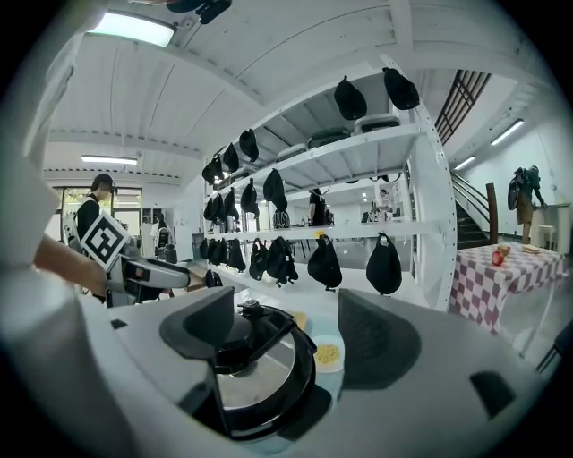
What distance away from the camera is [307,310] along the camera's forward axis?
0.578 metres

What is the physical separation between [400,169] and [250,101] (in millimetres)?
1885

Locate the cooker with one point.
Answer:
[260,380]

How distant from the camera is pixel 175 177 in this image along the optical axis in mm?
3547

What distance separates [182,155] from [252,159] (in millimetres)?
2592

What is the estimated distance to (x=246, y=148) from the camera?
0.868m

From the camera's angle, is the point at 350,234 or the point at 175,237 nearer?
the point at 350,234

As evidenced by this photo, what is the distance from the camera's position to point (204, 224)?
4.743 feet

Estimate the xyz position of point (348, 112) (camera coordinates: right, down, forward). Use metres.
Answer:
(0.320, -0.567, 0.523)

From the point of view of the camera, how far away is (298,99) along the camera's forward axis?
0.679 meters

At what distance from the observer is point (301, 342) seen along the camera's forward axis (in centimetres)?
17.5

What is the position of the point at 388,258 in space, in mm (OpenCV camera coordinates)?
(381, 126, 421)

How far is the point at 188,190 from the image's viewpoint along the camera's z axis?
392.3 cm

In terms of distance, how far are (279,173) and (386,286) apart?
827 mm

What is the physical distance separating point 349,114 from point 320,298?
98.7 cm

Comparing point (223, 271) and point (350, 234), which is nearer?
point (350, 234)

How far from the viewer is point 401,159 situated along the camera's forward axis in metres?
0.682

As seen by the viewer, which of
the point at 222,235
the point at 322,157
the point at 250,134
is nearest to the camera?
the point at 322,157
